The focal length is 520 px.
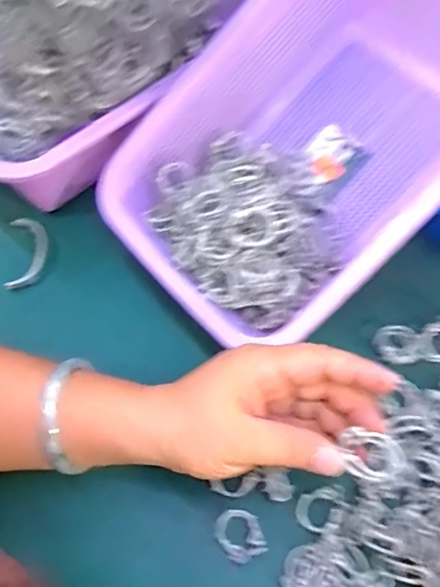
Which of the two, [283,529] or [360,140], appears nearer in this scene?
[283,529]

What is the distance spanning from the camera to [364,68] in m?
0.416

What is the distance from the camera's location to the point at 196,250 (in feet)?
1.105

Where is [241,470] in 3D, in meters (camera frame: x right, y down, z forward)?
(0.011, 0.092, 0.264)

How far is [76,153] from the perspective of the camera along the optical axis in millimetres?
372

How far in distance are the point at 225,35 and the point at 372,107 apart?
12.0 cm

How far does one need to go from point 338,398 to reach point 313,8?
283mm

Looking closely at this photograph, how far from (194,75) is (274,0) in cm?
7.2

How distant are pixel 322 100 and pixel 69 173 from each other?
0.660ft

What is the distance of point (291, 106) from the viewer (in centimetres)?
42.8

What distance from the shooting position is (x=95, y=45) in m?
0.356

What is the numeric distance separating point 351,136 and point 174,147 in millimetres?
133

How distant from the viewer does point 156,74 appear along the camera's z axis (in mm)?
401

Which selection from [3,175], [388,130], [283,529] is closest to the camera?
[283,529]

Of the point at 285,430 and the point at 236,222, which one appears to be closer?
the point at 285,430

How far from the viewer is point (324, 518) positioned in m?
0.316

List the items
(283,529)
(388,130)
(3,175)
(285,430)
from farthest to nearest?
(388,130)
(3,175)
(283,529)
(285,430)

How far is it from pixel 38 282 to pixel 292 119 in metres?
0.234

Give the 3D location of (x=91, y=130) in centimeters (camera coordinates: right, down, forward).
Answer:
(-9.1, -11.2, 37.8)

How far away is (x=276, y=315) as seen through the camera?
357 millimetres

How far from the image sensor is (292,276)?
354 mm

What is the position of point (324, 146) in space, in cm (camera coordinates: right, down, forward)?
(8.0, -11.0, 41.7)

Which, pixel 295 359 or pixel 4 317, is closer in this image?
pixel 295 359
